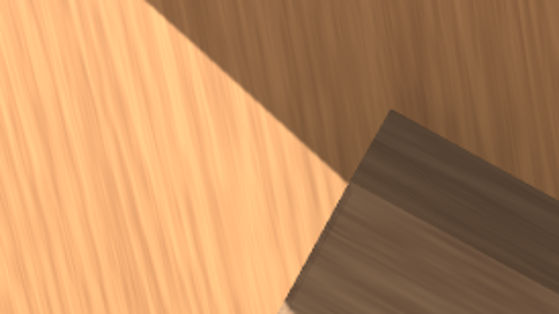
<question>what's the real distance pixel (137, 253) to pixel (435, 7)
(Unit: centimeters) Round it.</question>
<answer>Approximately 9 cm.</answer>
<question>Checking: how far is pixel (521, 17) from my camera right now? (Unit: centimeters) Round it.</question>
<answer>Approximately 20 cm.</answer>
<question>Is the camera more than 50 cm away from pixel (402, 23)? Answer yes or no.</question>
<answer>No.</answer>
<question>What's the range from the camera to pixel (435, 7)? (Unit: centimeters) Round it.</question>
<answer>Approximately 20 cm.</answer>
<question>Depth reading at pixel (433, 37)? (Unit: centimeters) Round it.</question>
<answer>Approximately 20 cm.</answer>
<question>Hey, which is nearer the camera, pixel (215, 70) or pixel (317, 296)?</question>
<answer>Pixel (317, 296).</answer>
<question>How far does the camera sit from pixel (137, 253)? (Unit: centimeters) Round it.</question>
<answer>Approximately 23 cm.</answer>
